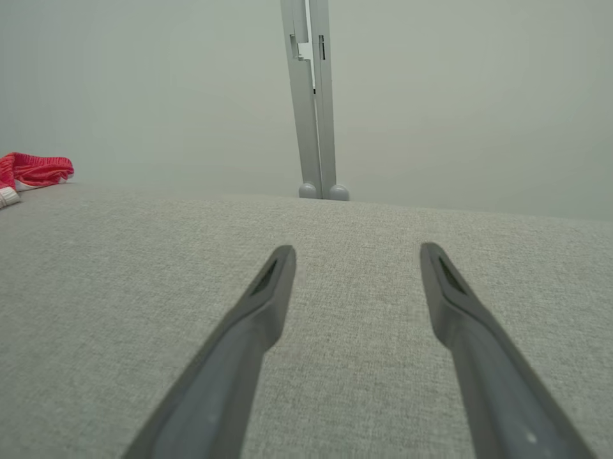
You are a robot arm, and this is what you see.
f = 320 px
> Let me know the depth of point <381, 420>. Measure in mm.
131 mm
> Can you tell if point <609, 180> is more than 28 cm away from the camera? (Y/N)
Y
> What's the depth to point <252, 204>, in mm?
330 mm
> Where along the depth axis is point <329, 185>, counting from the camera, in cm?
64.6 cm
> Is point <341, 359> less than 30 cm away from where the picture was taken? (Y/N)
Y
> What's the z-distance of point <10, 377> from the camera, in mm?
172 mm
